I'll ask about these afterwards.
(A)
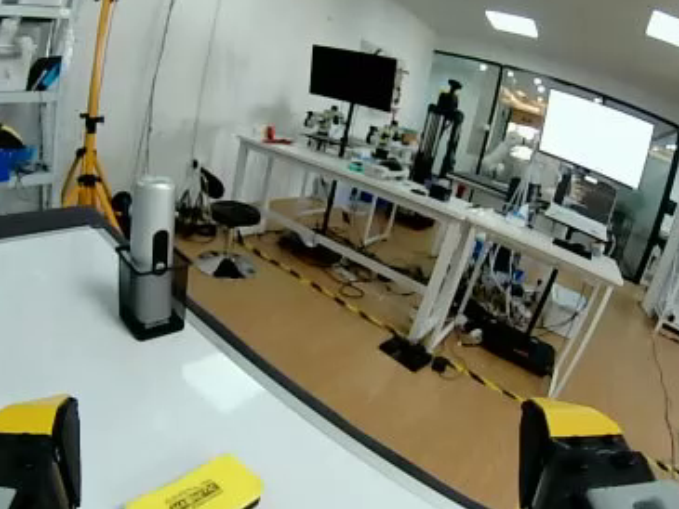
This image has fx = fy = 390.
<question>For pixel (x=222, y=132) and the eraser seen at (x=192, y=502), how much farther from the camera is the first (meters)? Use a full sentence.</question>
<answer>The extra depth of pixel (x=222, y=132) over the eraser seen at (x=192, y=502) is 2.78m.</answer>
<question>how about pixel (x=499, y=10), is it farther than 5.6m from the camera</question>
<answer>no</answer>
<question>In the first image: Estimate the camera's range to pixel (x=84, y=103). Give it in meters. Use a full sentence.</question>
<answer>The depth of pixel (x=84, y=103) is 1.98m.</answer>
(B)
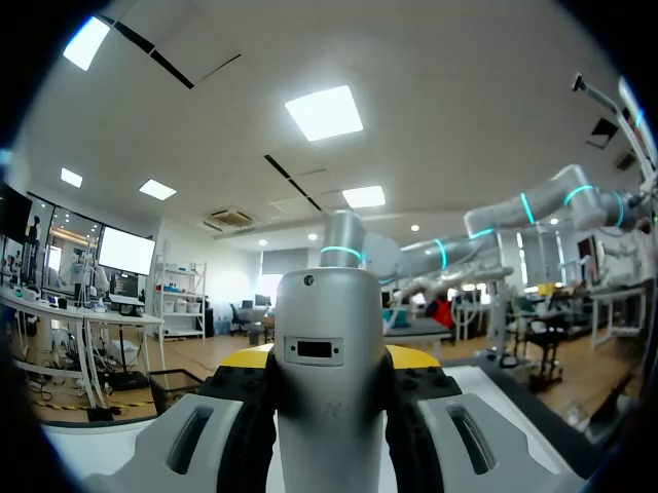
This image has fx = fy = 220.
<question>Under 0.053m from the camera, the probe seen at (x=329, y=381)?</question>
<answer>no</answer>
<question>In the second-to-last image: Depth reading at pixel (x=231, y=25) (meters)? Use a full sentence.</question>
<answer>The distance from the camera to pixel (x=231, y=25) is 2.63m.</answer>
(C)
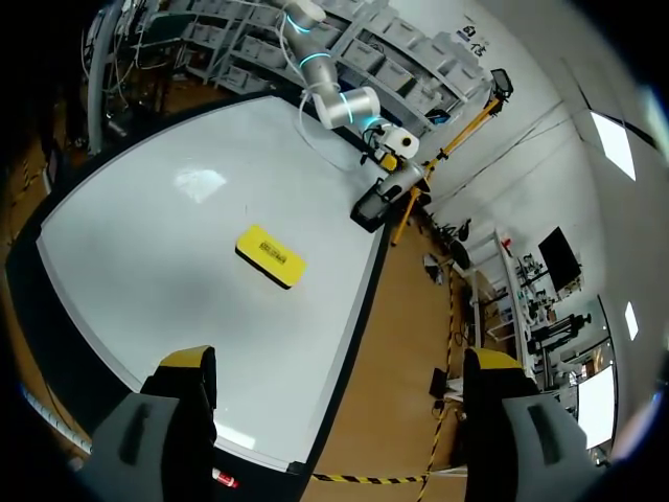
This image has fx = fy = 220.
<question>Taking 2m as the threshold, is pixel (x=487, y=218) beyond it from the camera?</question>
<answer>yes</answer>
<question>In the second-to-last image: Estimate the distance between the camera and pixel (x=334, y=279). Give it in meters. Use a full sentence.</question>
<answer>The depth at pixel (x=334, y=279) is 0.09m.</answer>
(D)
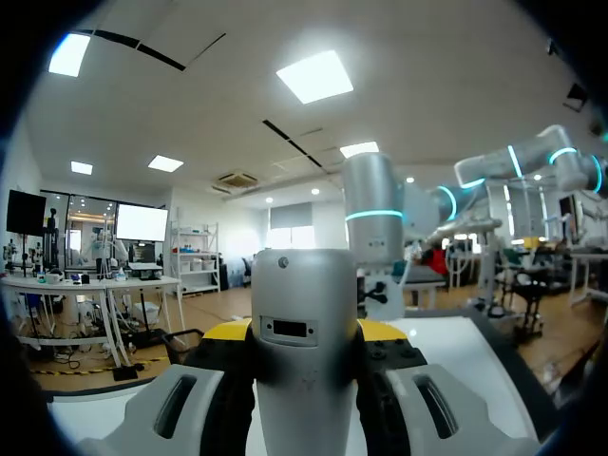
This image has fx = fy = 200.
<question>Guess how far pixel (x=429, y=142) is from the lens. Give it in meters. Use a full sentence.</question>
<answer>The camera is separated from pixel (x=429, y=142) by 2.57m.</answer>
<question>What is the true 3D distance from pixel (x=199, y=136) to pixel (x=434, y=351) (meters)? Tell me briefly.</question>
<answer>Straight-line distance, pixel (x=199, y=136) to pixel (x=434, y=351): 3.22m.</answer>
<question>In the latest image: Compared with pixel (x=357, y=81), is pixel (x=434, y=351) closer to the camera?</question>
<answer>yes</answer>
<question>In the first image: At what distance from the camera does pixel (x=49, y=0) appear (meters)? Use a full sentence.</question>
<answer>The camera sees pixel (x=49, y=0) at a depth of 1.13m.</answer>
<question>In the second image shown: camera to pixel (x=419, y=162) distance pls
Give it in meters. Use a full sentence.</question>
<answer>The estimated depth of pixel (x=419, y=162) from the camera is 2.47m.</answer>
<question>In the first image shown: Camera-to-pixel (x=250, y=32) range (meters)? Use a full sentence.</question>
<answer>Pixel (x=250, y=32) lies at roughly 2.80m from the camera.</answer>
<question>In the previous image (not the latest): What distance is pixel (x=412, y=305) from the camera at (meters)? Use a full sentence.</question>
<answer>Measured from the camera, pixel (x=412, y=305) is 1.73m away.</answer>
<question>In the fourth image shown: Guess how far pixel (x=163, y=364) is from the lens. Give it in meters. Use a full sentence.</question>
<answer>By my estimate, pixel (x=163, y=364) is 1.17m from the camera.</answer>
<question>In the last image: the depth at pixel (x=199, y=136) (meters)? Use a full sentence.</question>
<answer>Measured from the camera, pixel (x=199, y=136) is 2.34m away.</answer>
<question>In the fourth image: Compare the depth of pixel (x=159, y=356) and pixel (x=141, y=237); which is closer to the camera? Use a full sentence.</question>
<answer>Between pixel (x=159, y=356) and pixel (x=141, y=237), the lens is nearest to pixel (x=159, y=356).</answer>
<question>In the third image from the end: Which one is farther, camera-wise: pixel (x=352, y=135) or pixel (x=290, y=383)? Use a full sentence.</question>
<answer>Of pixel (x=352, y=135) and pixel (x=290, y=383), the one sitting further away is pixel (x=352, y=135).</answer>
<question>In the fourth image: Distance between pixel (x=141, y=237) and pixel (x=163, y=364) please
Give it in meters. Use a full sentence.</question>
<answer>Going straight from pixel (x=141, y=237) to pixel (x=163, y=364) covers 1.29m.</answer>
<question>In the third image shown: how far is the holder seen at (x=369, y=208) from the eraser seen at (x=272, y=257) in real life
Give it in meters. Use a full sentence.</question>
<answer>The distance separating the eraser seen at (x=272, y=257) and the holder seen at (x=369, y=208) is roughly 0.26m.</answer>
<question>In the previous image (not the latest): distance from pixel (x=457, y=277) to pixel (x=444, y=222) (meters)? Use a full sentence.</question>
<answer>Pixel (x=444, y=222) lies at a distance from pixel (x=457, y=277) of about 0.79m.</answer>
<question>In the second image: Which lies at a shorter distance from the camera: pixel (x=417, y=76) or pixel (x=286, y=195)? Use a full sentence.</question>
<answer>When pixel (x=417, y=76) and pixel (x=286, y=195) are compared by distance to the camera, the closer is pixel (x=417, y=76).</answer>
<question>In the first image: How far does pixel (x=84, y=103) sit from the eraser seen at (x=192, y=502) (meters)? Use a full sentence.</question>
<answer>The distance from the eraser seen at (x=192, y=502) to pixel (x=84, y=103) is 2.57m.</answer>
